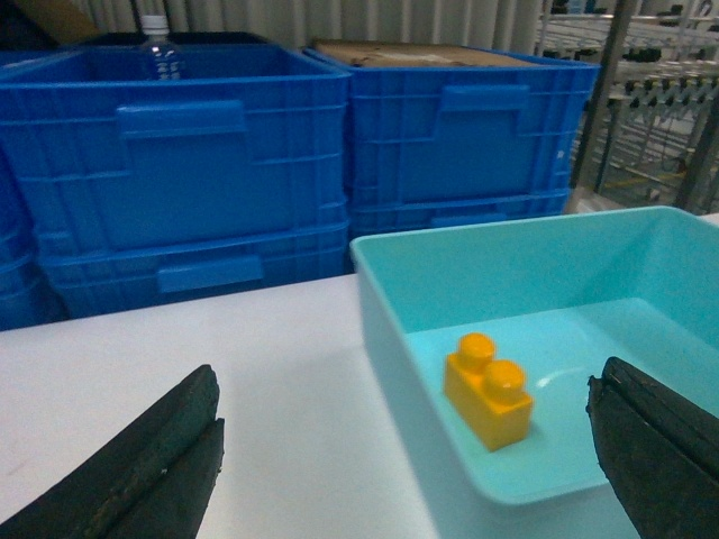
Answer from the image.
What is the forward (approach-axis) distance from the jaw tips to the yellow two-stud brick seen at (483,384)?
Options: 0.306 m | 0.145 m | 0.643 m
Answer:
0.145 m
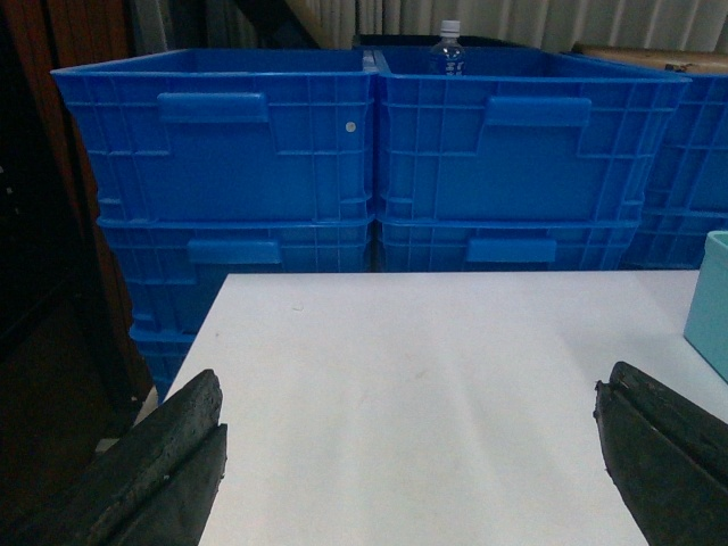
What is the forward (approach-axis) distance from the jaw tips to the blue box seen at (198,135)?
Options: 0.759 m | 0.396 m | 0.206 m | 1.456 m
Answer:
0.396 m
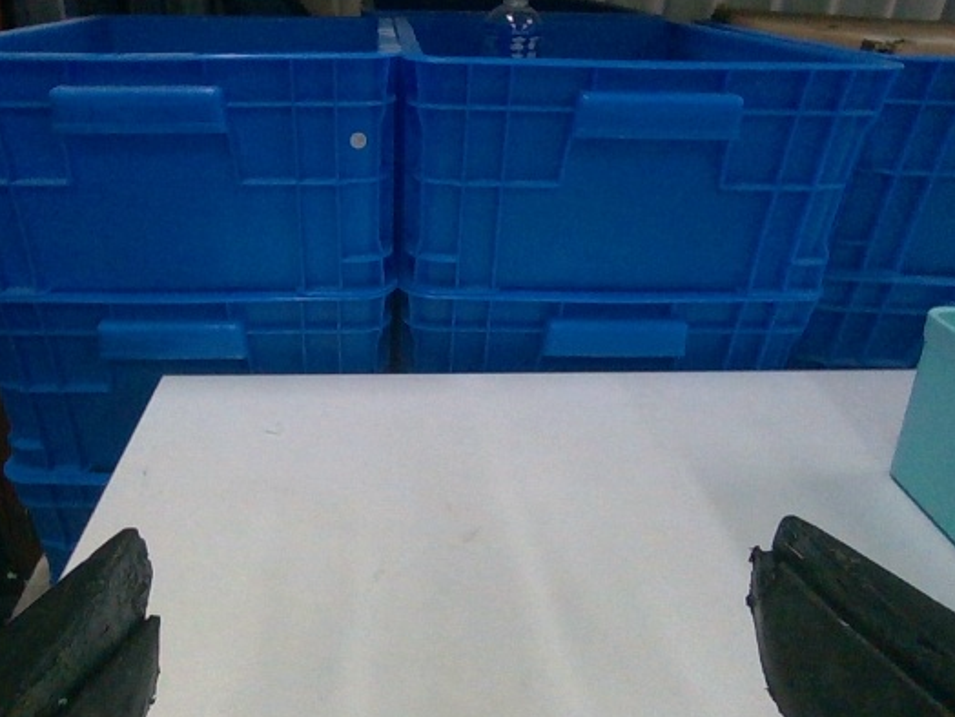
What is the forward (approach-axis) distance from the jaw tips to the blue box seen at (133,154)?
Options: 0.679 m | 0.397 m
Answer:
0.397 m
